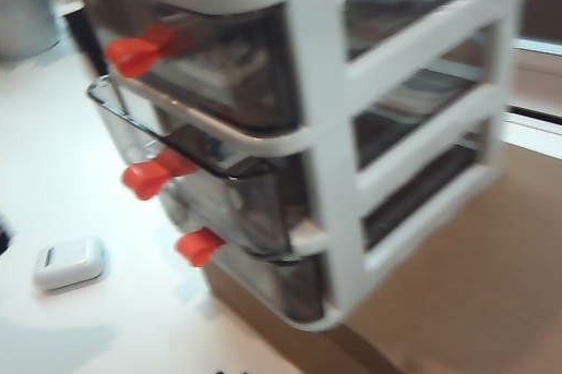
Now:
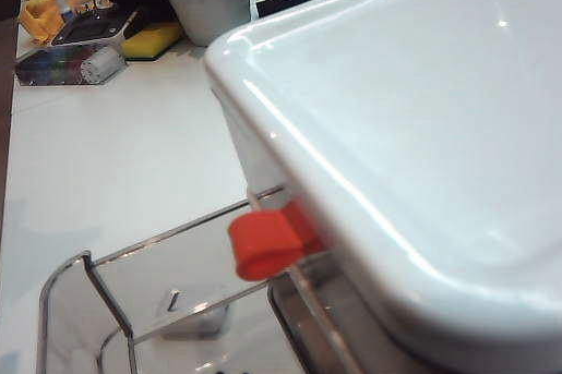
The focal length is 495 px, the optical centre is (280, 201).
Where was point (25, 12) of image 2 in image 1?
out of view
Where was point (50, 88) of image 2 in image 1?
out of view
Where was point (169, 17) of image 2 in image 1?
out of view
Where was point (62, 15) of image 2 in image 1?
out of view
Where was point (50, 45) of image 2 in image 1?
out of view
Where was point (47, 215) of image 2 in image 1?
out of view
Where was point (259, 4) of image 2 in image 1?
[64, 16]
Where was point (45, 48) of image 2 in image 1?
out of view
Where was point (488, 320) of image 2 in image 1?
out of view
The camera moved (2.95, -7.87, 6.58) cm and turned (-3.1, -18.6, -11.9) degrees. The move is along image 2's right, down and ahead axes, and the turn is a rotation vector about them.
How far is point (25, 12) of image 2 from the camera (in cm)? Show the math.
Same point in image 1: out of view, so can't triangulate
Estimated depth: about 100.8 cm
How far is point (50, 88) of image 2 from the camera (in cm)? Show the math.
Same point in image 1: out of view, so can't triangulate
Estimated depth: about 82.7 cm
